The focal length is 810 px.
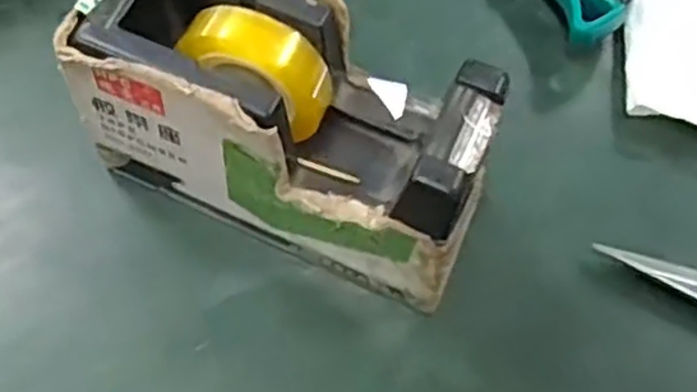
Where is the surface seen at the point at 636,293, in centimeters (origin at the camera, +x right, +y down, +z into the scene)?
(10.0, 3.4, 29.5)

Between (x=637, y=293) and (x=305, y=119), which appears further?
(x=637, y=293)

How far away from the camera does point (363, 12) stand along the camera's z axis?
35.7 centimetres

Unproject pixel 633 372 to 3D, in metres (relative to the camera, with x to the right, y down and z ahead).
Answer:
(0.095, 0.059, 0.283)

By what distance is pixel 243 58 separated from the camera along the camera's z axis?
239mm

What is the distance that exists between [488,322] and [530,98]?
10.0 cm

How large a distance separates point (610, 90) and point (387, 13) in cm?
9.8

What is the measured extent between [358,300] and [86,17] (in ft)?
0.436

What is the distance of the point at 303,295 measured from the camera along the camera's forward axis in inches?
11.37

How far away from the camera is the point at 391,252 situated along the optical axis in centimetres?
26.4

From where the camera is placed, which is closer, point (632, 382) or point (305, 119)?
point (305, 119)

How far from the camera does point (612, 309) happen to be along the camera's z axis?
0.955 ft

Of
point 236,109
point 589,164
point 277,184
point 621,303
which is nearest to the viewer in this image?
point 236,109

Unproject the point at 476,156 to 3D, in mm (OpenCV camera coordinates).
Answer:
(36, -11, 232)

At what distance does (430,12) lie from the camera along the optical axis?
35.7 cm

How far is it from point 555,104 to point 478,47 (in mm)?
40

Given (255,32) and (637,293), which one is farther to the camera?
(637,293)

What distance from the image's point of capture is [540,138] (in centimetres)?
33.0

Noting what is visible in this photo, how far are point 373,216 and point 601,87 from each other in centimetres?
13.4

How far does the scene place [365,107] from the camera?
28.3cm

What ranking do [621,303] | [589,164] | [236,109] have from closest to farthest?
[236,109] → [621,303] → [589,164]

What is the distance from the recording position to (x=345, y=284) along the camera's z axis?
29.0 centimetres

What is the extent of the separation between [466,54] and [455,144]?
0.121 meters
